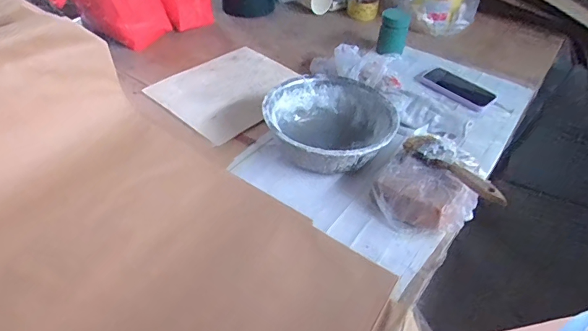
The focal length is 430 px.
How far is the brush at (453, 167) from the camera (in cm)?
61.2
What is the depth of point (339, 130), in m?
0.688
